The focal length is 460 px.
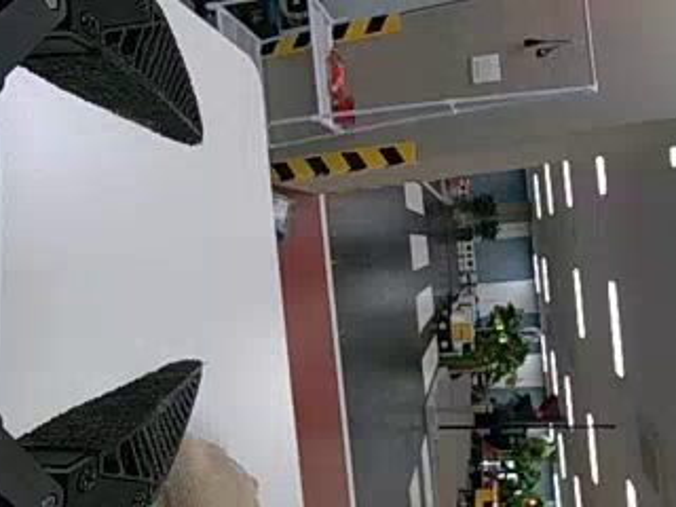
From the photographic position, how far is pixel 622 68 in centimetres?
185.1

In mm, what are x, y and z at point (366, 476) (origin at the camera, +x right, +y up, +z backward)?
(235, -1789, -3653)

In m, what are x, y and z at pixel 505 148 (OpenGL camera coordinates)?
(0.823, 0.511, -2.166)

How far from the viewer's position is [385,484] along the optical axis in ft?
13.722

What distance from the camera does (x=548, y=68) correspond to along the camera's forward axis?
76.89 inches

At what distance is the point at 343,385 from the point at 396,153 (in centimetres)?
183.8

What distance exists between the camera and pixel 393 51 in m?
2.185

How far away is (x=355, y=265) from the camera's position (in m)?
3.932

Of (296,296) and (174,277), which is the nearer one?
(174,277)

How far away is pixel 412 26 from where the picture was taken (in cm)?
215.5

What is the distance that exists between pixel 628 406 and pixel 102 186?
6.818 m

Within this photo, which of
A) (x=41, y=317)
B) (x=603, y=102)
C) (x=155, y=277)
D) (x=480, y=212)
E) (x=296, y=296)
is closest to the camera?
(x=41, y=317)

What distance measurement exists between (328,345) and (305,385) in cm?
46.5

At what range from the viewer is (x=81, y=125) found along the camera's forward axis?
0.363 meters

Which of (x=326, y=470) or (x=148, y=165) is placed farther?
(x=326, y=470)

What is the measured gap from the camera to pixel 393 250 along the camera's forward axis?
559.6cm

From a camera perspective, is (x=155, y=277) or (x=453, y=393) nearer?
(x=155, y=277)

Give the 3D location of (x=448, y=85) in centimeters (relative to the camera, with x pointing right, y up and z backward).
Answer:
(52.3, 78.8, -210.0)

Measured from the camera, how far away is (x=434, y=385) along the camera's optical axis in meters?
7.549

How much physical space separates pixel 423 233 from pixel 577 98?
249.60 inches

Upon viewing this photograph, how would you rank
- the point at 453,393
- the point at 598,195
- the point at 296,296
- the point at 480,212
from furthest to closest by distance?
1. the point at 480,212
2. the point at 453,393
3. the point at 598,195
4. the point at 296,296

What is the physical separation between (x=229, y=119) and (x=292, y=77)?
1.926 meters

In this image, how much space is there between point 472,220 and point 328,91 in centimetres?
913.0
